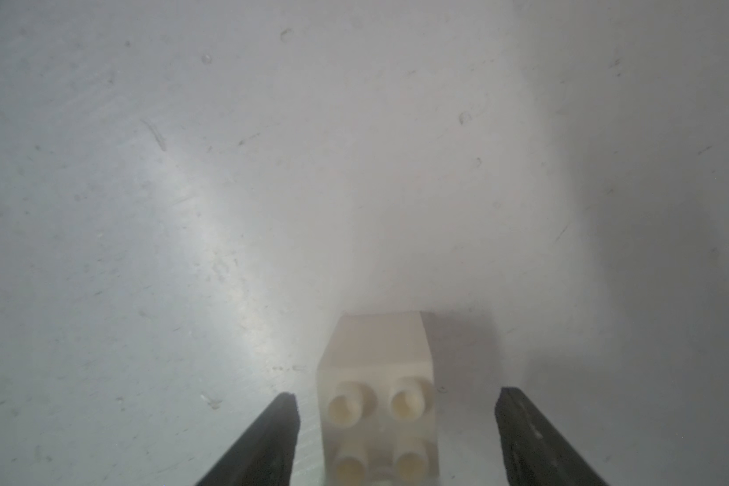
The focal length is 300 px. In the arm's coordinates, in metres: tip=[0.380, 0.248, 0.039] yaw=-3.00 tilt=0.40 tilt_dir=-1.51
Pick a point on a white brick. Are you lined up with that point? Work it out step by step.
White brick: pixel (378, 405)
Going straight down, the gripper lands at: (380, 398)
Offset right in the image ≈ -0.002 m
Offset up in the image ≈ 0.007 m, ignoring height (the point only appears below the landing spot because of the viewpoint)
Image right, in the arm's axes = (cos(yaw), sin(yaw)) = (cos(-3.00), sin(-3.00)) = (-0.990, -0.141)
Image up, in the arm's axes = (-sin(yaw), cos(yaw)) = (0.141, -0.990)
Move = offset right * image right + offset up * image up = -0.002 * (-0.990, -0.141) + 0.007 * (0.141, -0.990) = (0.003, -0.007) m
New position = tip + move = (0.380, 0.248) + (0.003, -0.007) = (0.383, 0.241) m
Distance to move = sqrt(0.003^2 + (-0.007)^2) = 0.008 m
Lined up (within 0.02 m)? 0.008 < 0.02, so yes
